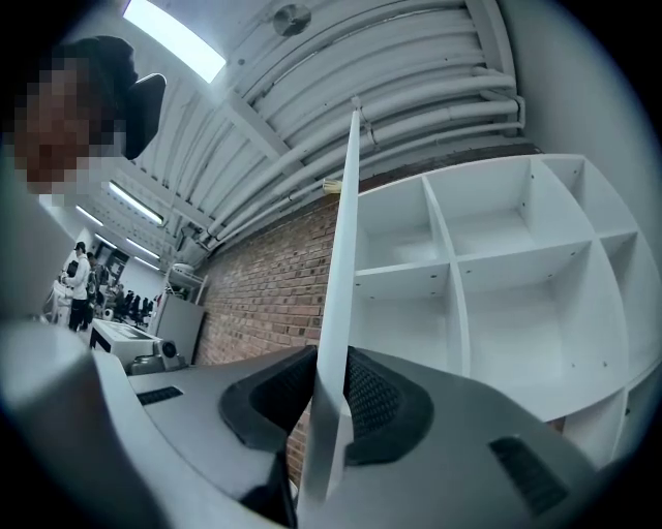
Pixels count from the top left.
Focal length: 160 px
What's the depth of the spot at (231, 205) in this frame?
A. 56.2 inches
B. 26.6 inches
A. 56.2 inches
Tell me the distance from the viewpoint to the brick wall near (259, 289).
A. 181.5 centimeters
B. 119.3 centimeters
B. 119.3 centimeters
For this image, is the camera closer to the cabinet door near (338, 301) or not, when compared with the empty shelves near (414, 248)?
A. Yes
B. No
A. Yes
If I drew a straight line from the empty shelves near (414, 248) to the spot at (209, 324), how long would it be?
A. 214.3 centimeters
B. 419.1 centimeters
A. 214.3 centimeters
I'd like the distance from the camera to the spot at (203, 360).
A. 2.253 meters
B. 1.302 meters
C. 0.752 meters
B. 1.302 meters
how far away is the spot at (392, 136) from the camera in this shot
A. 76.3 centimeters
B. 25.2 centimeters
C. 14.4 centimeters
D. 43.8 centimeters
A. 76.3 centimeters
